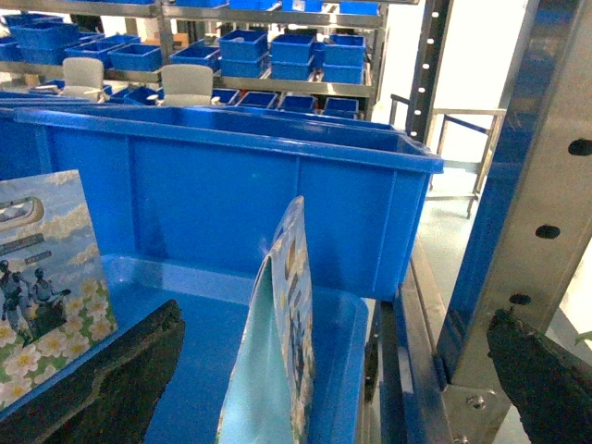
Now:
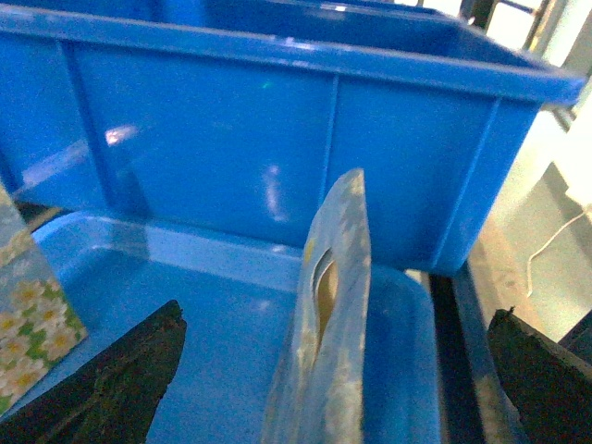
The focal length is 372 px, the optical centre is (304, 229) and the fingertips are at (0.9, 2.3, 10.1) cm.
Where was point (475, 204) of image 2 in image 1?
[395, 243]
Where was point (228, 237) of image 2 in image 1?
[223, 270]
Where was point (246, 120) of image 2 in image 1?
[240, 187]
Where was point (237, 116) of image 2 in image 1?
[234, 184]
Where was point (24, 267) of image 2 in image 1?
[90, 268]
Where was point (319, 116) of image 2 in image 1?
[289, 183]
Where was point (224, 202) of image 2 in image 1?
[222, 245]
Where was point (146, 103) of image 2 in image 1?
[174, 176]
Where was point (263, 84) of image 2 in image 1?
[252, 163]
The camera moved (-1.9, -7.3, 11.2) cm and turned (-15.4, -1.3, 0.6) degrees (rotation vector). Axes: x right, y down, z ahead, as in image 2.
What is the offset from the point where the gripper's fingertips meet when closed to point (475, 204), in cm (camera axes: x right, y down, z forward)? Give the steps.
In image 1: (395, 243)
Lens distortion: small
With the camera's turn undone = (395, 243) rotated by (15.4, 1.3, -0.6) degrees = (406, 140)
Disparity in x = 406 − 475 = -69 px
Pixels from centre = 406 − 304 = 102 px
Depth = (focal length × move right − pixels from centre × move ahead) ÷ disparity = (372 × (-1.9) − 102 × 11.2) ÷ (-69) = (-706.8 − 1142.4) ÷ (-69) = -1849.2 ÷ (-69) = 26.8 cm
Right of the camera = (x − centre x) × depth ÷ focal length = (475 − 304) × 26.8 ÷ 372 = 12.3 cm
Down from the camera = (y − centre y) × depth ÷ focal length = (204 − 229) × 26.8 ÷ 372 = -1.8 cm
From the fingertips = (right, down, depth) − fingertips = (12.3, -1.8, 26.8) − (0.9, 2.3, 10.1) = (11.4, -4.1, 16.7) cm
Between the fingers? no
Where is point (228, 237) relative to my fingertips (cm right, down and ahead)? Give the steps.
In image 1: (223, 270)
Lens distortion: small
With the camera's turn undone = (223, 270) rotated by (15.4, 1.3, -0.6) degrees = (231, 170)
Disparity in y = 170 − 237 = -67 px
Pixels from centre = 170 − 229 = -59 px
Depth = (focal length × move down − pixels from centre × move ahead) ÷ disparity = (372 × (-7.3) − (-59) × 11.2) ÷ (-67) = (-2715.6 − (-660.8)) ÷ (-67) = -2054.8 ÷ (-67) = 30.7 cm
Right of the camera = (x − centre x) × depth ÷ focal length = (228 − 304) × 30.7 ÷ 372 = -6.3 cm
Down from the camera = (y − centre y) × depth ÷ focal length = (237 − 229) × 30.7 ÷ 372 = 0.7 cm
From the fingertips = (right, down, depth) − fingertips = (-6.3, 0.7, 30.7) − (0.9, 2.3, 10.1) = (-7.2, -1.6, 20.6) cm
Between the fingers? no
